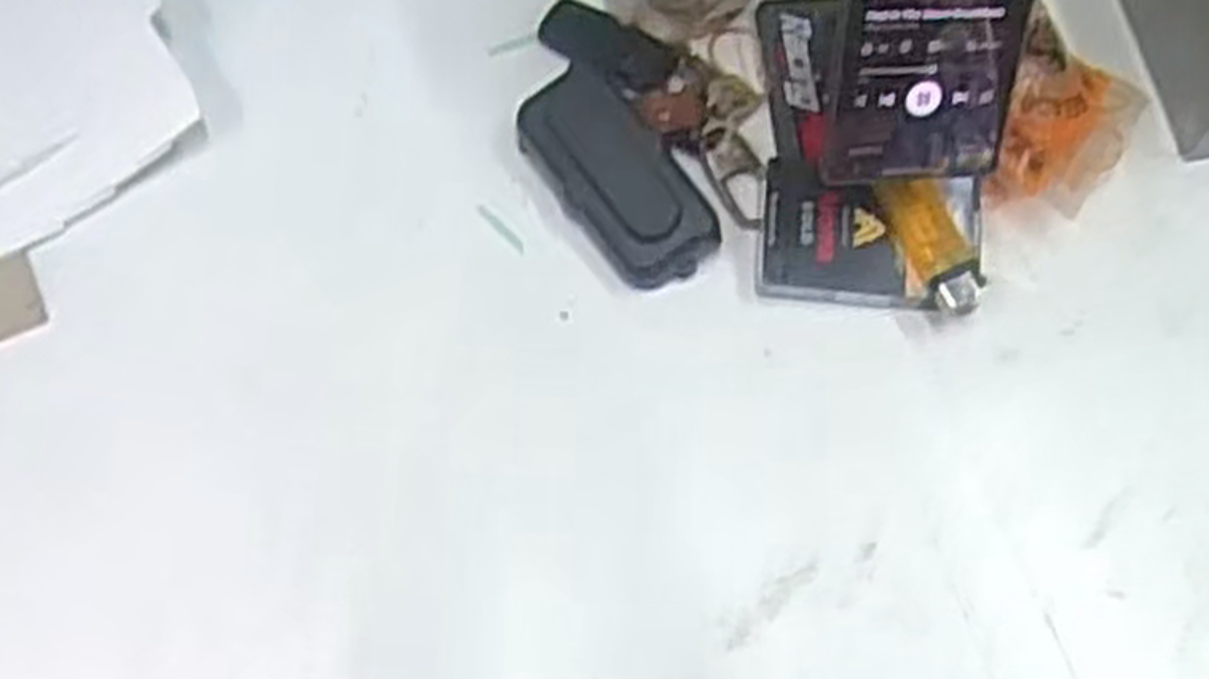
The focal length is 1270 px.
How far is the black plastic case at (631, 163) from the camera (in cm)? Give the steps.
Edge pixels: (538, 90), (693, 273)
Real span: about 10.9 cm
Span in the image = sqrt((693 - 538)^2 + (273 - 90)^2) = 240 px
Depth = focal length * real span / span in the image = 1270 * 10.9 / 240 = 57.7 cm
